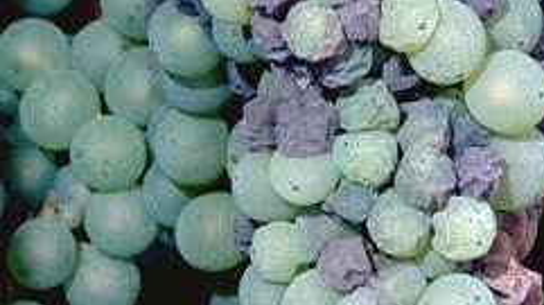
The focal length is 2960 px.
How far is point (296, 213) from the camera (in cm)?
52.1
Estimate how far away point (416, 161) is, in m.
0.50
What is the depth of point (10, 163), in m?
0.60
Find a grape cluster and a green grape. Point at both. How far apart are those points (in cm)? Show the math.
Grape cluster: pixel (364, 215), depth ≈ 50.8 cm
Green grape: pixel (452, 46), depth ≈ 50.1 cm
Difference across the image ≈ 3.2 cm
Depth difference = 50.8 - 50.1 = 0.7 cm
Total distance = sqrt(difference across the image^2 + depth difference^2) = sqrt(3.2^2 + 0.7^2) = 3.3 cm
